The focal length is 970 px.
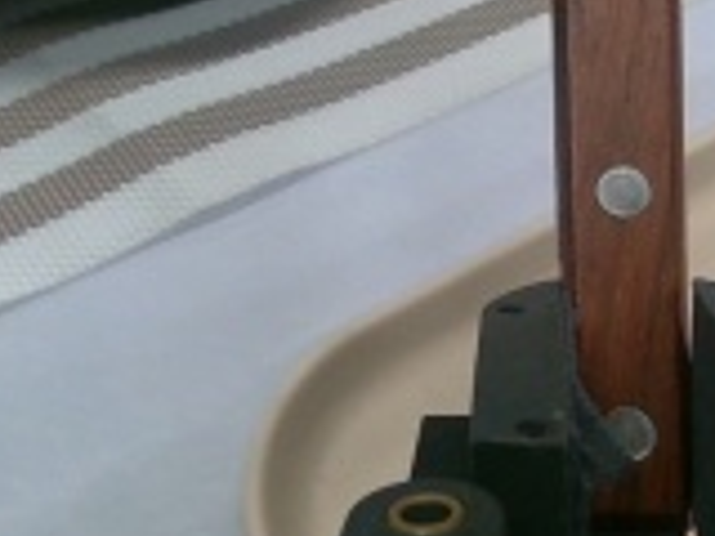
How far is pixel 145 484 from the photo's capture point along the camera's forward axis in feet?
0.54

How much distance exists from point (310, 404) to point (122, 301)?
0.155ft

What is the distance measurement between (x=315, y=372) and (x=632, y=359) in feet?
0.23

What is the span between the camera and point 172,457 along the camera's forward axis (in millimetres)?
168

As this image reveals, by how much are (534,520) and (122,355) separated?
11.9cm

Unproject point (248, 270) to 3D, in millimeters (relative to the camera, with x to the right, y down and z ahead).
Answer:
(-20, 1, 190)

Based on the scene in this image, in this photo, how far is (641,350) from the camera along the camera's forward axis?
0.326ft

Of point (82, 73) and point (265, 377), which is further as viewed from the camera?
point (82, 73)

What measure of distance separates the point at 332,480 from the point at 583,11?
0.09 metres

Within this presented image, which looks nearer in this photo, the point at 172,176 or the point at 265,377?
the point at 265,377

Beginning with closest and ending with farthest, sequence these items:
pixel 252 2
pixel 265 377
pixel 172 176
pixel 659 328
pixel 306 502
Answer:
pixel 659 328 → pixel 306 502 → pixel 265 377 → pixel 172 176 → pixel 252 2

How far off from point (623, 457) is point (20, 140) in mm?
155

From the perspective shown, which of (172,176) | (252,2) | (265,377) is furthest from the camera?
(252,2)

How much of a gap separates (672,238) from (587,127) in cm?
1.5

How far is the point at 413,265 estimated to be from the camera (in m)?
0.19

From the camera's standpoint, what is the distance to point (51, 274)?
0.19 metres

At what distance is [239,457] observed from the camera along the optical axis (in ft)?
0.55

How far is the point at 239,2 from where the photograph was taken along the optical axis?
23.6 cm

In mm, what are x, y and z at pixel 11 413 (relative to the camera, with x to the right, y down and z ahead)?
(-57, 25, 175)

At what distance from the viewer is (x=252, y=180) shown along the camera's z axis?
0.20m

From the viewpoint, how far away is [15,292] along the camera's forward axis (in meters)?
0.19

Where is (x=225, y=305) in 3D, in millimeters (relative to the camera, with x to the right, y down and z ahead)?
(-23, 7, 186)

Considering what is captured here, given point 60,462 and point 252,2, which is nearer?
point 60,462
